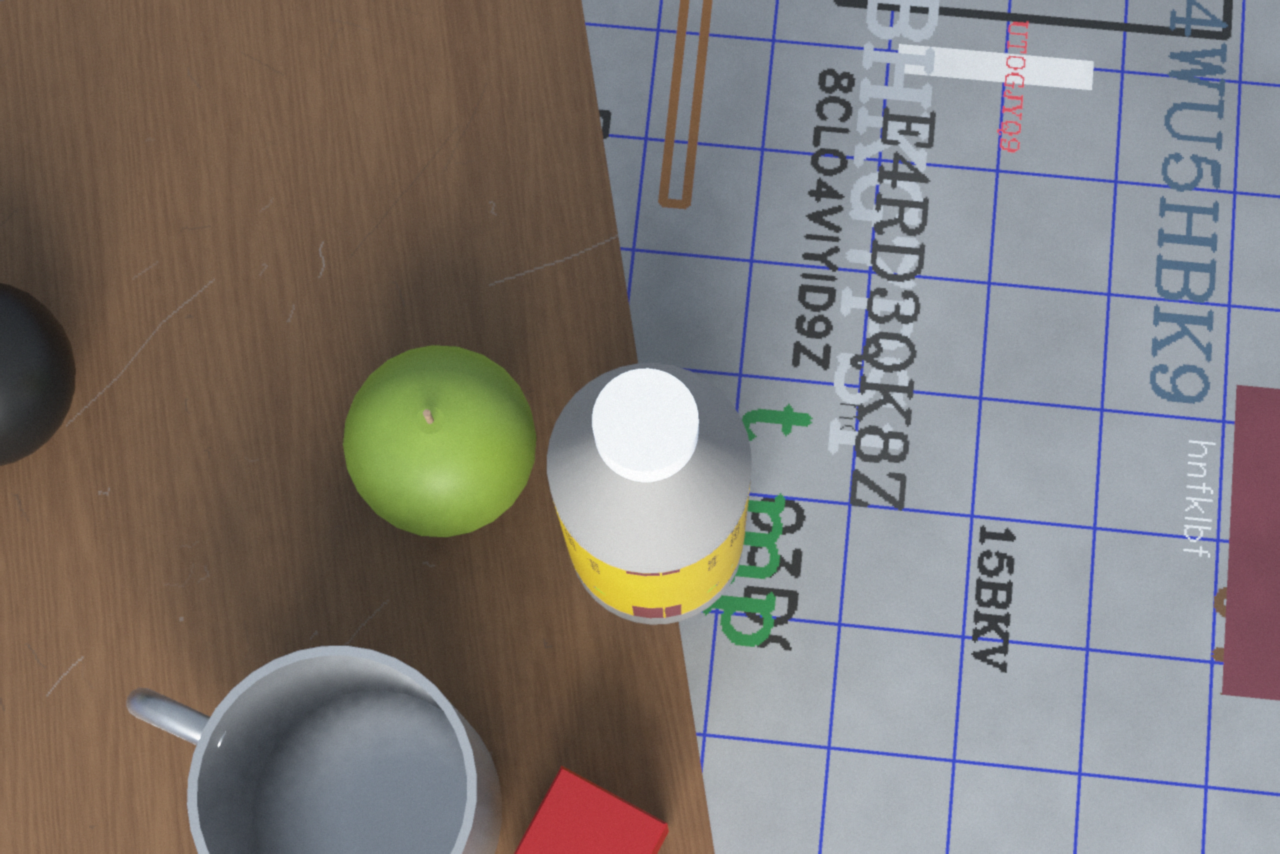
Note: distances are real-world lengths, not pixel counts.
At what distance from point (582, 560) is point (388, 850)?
0.440 feet

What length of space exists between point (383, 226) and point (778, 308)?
0.492ft

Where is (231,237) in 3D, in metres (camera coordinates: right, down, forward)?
(-0.152, -0.070, 0.847)

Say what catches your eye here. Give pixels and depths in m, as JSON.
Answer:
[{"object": "mug", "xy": [333, 761], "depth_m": 0.796}]

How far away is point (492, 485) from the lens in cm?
77.3

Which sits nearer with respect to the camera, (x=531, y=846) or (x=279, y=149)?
(x=531, y=846)

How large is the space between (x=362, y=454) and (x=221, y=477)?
7.8 cm

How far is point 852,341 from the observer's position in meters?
0.83

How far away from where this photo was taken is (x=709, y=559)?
2.345 feet

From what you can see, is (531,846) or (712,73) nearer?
(531,846)

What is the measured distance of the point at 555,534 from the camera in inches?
32.19

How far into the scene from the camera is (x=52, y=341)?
790mm

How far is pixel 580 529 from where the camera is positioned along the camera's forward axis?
0.69m

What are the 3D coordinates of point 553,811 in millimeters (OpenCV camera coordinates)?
(-28, 126, 748)

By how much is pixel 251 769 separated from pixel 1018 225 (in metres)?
0.34

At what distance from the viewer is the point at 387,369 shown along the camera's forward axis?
78.0cm

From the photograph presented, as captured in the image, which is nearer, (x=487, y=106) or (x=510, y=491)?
(x=510, y=491)

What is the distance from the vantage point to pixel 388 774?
795 mm
